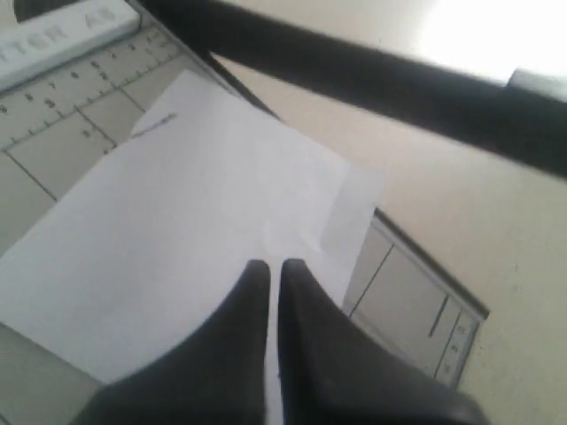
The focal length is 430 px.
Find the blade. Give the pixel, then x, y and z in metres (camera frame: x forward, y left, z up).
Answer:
(372,80), at (0.168, -0.035, 0.043)

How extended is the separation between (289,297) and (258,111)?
0.130 meters

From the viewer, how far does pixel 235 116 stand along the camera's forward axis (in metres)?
0.200

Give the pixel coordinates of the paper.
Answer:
(178, 222)

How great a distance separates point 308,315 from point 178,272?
3.24 inches

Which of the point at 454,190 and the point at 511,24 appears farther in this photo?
the point at 511,24

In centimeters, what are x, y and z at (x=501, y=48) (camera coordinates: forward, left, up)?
(42.0, -21.0, 13.8)

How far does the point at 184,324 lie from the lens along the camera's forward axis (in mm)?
146

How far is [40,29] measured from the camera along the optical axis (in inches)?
6.75

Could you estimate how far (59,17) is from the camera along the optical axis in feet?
0.584

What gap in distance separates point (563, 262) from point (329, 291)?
8.26 inches

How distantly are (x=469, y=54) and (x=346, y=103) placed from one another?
26.7 cm

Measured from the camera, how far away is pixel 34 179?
0.496 feet

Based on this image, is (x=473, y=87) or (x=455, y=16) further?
(x=455, y=16)

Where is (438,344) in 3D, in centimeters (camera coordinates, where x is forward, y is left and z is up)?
(18.1, -6.5, -6.3)

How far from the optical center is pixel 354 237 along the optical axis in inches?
7.53

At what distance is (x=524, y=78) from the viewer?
0.144 meters

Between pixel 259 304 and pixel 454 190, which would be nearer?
pixel 259 304

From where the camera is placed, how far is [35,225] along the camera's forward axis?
5.64 inches
